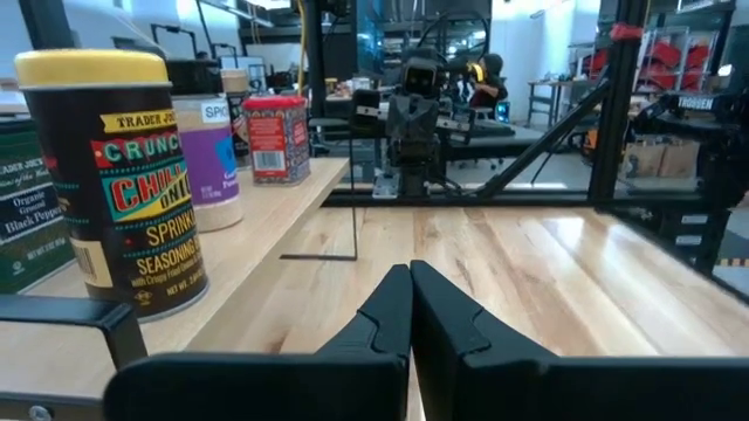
(1) What's the z-distance of the yellow lid at (50, 68) from the camera?
Solution: approx. 13.2 cm
(2) vertical offset of the yellow lid at (50, 68) from the tool axis in the gripper's frame?
Solution: 5.9 cm up
(3) Give the lateral move that would center the gripper on the yellow lid at (50, 68).
Solution: 12.5 cm left
